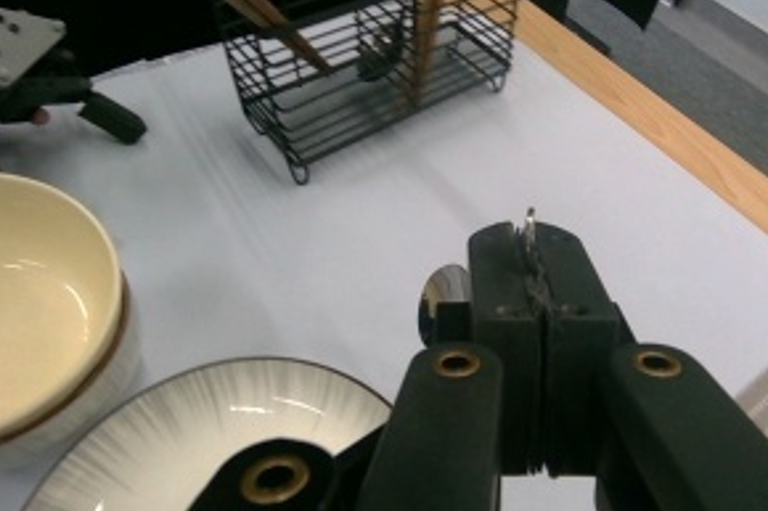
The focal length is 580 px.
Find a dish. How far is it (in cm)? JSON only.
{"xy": [112, 499], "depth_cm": 26.0}
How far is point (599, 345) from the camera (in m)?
0.079
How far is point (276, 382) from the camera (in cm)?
28.8
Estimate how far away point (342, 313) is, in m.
0.352
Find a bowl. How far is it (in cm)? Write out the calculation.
Pixel: (22, 350)
Edges: (22, 178), (22, 459)
Size in the image = 459 - 178 = 281 px
Actual size ≈ 12.3 cm
Distance = focal length * actual size / size in the image = 580 * 12.3 / 281 = 25.4 cm
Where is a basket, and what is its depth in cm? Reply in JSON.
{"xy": [409, 33], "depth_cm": 43.8}
